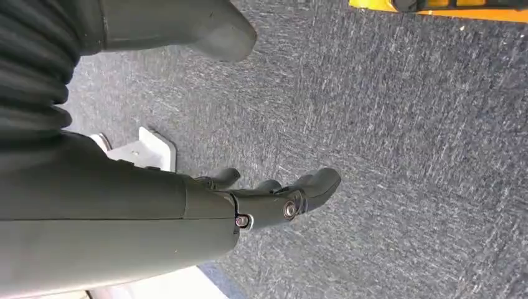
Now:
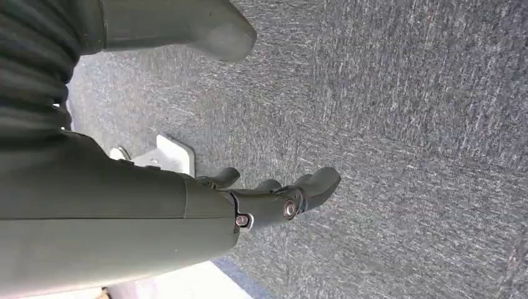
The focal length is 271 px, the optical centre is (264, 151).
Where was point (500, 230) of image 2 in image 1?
[453, 253]
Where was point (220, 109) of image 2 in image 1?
[205, 108]
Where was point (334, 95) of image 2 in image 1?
[316, 110]
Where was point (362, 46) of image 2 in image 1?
[345, 66]
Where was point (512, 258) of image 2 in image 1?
[462, 279]
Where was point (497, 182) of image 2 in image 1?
[455, 209]
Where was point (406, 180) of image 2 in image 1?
[375, 199]
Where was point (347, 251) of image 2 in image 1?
[316, 259]
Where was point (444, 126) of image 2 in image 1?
[414, 153]
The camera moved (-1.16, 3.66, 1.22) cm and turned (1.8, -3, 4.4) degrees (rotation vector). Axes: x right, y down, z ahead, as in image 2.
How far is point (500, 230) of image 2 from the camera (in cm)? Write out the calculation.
Same point in image 1: (453, 253)
Lens distortion: small
Corrected for the turn = (453, 253) rotated by (-1.8, 3, -4.4) degrees = (485, 251)
Parallax in y = 251 - 230 = 21 px
Pixels from centre = 251 - 151 = 100 px
Depth = (focal length × move down - pixels from centre × move ahead) / parallax = (271 × 3.66 - 100 × 1.22) / 21 = (991.86 - 122) / 21 = 869.86 / 21 = 41.4 cm
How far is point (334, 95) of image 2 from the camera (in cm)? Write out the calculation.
Same point in image 1: (316, 110)
Lens distortion: small
Corrected for the turn = (316, 110) rotated by (-1.8, 3, -4.4) degrees = (328, 114)
Parallax in y = 114 - 95 = 19 px
Pixels from centre = 114 - 151 = -37 px
Depth = (focal length × move down - pixels from centre × move ahead) / parallax = (271 × 3.66 - (-37) × 1.22) / 19 = (991.86 - (-45.14)) / 19 = 1037 / 19 = 54.6 cm
